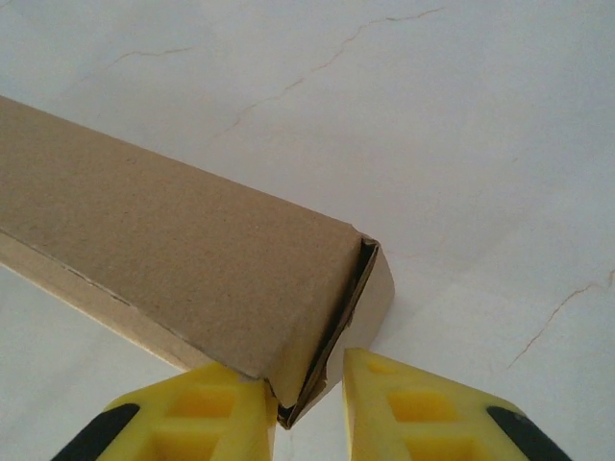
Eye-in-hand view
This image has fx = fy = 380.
- Should you shift left or right to be lined up with the box at 204,268?
= left
- How far ahead of your fingertips is the box at 204,268, counting only the way the gripper faces in inches? Leave out the unit.
= 0.4
- Gripper-frame vertical error to the box at 204,268 in inches?
= up by 0.9
